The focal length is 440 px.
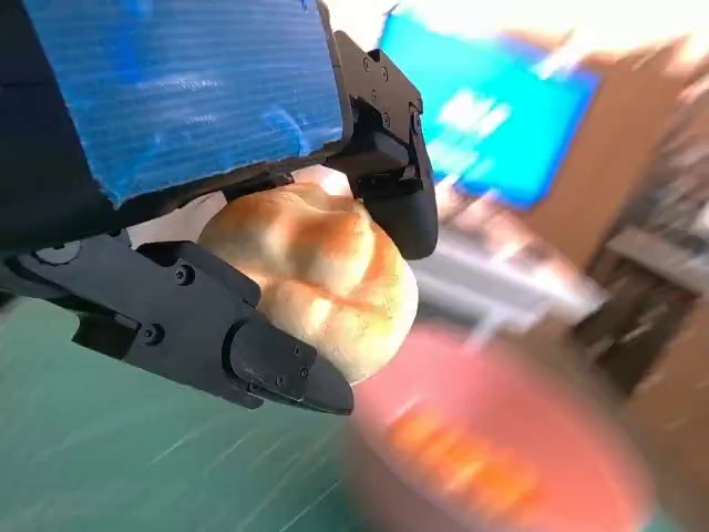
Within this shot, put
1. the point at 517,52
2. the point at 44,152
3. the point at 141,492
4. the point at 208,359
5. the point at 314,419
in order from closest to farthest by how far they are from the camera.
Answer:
the point at 44,152, the point at 208,359, the point at 141,492, the point at 314,419, the point at 517,52

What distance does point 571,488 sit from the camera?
0.934 ft

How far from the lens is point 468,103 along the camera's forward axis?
39.04 inches

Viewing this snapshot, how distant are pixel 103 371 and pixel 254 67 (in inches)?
12.10

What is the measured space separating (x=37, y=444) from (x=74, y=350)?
87 millimetres

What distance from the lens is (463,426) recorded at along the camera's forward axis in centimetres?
35.4

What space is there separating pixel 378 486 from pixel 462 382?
0.15 metres

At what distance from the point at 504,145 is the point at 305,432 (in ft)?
2.99

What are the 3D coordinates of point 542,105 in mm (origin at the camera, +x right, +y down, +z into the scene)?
(444, -382, 1013)

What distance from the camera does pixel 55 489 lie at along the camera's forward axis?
0.22 meters

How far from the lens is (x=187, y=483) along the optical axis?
0.25 meters

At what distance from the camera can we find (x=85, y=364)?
30.4cm

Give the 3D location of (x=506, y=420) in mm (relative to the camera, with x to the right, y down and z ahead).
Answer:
(122, 121, 345)

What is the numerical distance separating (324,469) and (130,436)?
0.13m

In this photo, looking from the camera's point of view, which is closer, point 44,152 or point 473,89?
point 44,152

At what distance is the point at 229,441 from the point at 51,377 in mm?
124

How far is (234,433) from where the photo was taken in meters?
0.30

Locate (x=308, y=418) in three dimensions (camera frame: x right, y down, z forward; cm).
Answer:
(-3.6, 11.9, 34.5)

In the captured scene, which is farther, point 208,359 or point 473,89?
point 473,89

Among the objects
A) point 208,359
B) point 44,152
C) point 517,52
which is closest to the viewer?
point 44,152

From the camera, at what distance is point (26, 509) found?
8.19 inches

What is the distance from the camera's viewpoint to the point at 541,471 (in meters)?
0.31

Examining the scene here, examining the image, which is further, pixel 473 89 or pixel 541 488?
pixel 473 89
